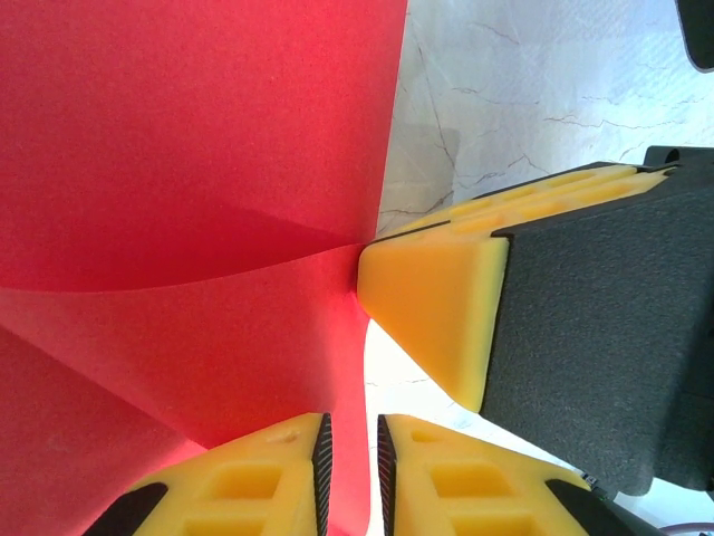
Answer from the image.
**Tell me the distance from the camera to the paper at 201,145. Answer in metres.**
0.076 m

**From this vantage point, how far off is the point at 23,481? Answer in metres.**
0.068 m

**depth from camera for the point at 614,295
Answer in metres.**
0.072 m

**The point at 148,134 — depth? Answer in metres.**
0.070 m

**Hey, which is nearer the camera, the point at 322,495 or the point at 434,69?**
The point at 322,495

**Compute the depth of the point at 311,40 in camera coordinates. Answer in metres.**
0.085 m

**what's the real distance the point at 311,40 to the paper at 201,145
Answer in metres.**
0.031 m

**Distance, the point at 434,69 to the point at 240,309? Answer in metres.**
0.077 m

